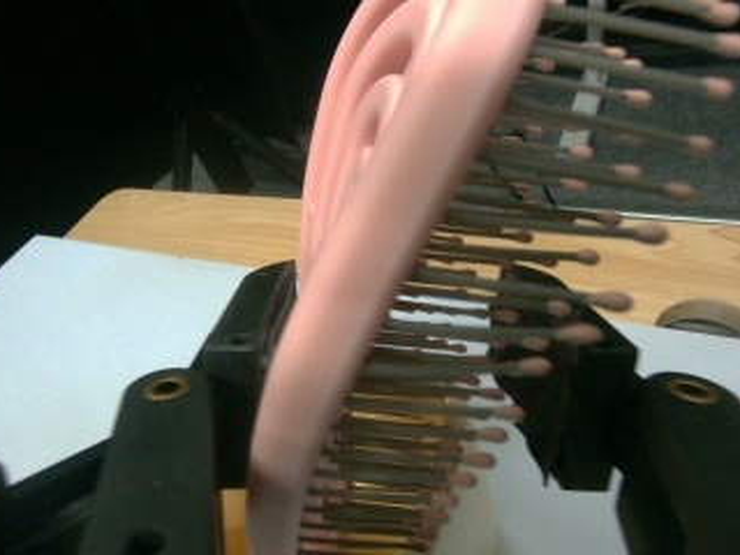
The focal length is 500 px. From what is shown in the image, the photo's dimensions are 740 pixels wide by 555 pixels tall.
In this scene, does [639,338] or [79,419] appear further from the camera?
[79,419]

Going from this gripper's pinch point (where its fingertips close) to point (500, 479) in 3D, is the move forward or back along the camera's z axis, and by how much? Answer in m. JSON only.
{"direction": "forward", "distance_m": 0.108}

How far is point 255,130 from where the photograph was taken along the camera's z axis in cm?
150.2

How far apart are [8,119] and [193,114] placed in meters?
0.466

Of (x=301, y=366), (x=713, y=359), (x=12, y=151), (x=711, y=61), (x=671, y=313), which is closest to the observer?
(x=301, y=366)

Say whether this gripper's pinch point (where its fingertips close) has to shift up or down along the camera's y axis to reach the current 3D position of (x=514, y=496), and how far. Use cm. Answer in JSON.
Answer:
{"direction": "down", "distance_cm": 8.6}

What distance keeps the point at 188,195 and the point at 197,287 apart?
0.547ft

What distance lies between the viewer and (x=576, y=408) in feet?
0.256

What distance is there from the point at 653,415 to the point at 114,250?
439 millimetres

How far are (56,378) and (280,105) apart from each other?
1.240 metres

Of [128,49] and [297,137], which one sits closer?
[128,49]

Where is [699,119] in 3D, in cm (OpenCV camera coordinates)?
(82.3, -39.7, 129.0)

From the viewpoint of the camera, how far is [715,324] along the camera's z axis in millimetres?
269

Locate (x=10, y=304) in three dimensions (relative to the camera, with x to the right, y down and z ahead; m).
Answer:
(-0.305, 0.023, 0.408)

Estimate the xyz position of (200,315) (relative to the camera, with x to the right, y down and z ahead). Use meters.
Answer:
(-0.116, 0.026, 0.339)

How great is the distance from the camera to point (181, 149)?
53.37 inches

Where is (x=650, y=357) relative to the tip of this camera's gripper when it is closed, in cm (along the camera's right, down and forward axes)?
(12.8, 3.1, 12.9)

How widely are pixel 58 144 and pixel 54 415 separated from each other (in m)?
0.951

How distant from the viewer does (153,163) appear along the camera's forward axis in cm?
131.4

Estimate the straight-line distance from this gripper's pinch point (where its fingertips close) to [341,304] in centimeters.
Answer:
5.6

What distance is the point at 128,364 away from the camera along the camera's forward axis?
0.326 meters

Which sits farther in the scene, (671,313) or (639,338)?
(671,313)

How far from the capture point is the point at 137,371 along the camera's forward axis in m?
0.319

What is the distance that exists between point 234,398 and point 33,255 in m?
0.480

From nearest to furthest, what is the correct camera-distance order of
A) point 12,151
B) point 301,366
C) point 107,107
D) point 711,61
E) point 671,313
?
1. point 301,366
2. point 671,313
3. point 12,151
4. point 107,107
5. point 711,61

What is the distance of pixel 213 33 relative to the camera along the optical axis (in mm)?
1275

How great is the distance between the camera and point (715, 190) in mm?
1125
